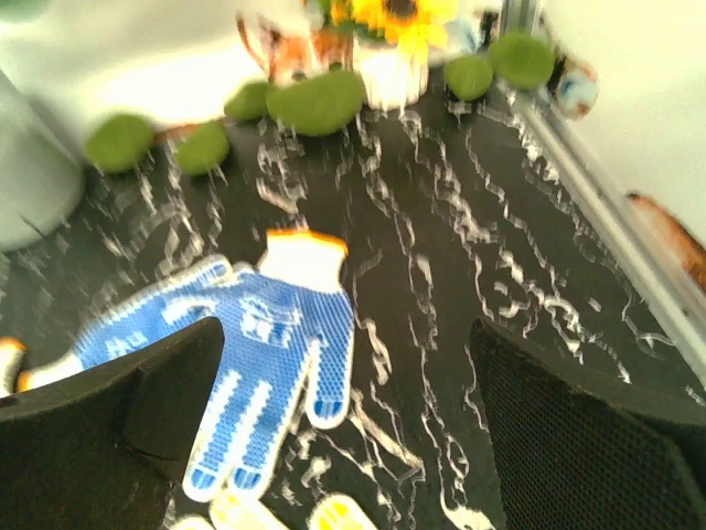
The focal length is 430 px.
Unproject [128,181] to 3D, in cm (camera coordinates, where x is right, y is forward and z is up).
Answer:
(-26.4, 50.3, 10.3)

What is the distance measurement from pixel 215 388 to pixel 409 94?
0.372 meters

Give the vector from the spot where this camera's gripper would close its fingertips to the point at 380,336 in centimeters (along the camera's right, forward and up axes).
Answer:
(2.3, 19.6, -3.3)

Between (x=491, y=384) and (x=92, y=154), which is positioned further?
(x=92, y=154)

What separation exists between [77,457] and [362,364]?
27.3 cm

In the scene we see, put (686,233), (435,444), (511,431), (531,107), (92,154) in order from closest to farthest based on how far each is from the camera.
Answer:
(511,431)
(435,444)
(686,233)
(531,107)
(92,154)

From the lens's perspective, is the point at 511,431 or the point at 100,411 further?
the point at 511,431

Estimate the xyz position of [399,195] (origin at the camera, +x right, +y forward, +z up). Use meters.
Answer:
(0.045, 0.423, 0.072)

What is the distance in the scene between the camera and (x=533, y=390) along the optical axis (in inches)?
3.84

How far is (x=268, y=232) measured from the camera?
42.4cm

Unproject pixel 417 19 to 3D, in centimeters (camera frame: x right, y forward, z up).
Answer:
(6.1, 40.8, 23.8)

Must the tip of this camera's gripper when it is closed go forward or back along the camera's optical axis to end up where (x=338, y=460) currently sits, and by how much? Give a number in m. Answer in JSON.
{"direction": "forward", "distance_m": 0.150}

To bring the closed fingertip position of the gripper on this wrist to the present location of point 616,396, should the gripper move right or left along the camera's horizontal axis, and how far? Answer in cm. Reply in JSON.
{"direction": "right", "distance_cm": 5.1}

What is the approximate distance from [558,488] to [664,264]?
1.212 feet

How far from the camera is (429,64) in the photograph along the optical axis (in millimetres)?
529

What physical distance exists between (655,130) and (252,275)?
1.218ft

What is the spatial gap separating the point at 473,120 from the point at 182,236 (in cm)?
33.0

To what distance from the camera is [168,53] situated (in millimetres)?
488

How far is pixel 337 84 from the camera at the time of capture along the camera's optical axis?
1.550 ft

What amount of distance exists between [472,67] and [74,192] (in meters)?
0.474

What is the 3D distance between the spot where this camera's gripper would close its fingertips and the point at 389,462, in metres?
0.184

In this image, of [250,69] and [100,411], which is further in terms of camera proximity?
[250,69]

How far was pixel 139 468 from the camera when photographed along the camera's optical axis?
0.090 metres

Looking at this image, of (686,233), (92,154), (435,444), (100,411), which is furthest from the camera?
(92,154)

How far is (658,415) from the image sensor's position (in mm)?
66

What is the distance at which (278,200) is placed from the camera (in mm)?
446

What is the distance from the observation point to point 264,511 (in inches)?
11.30
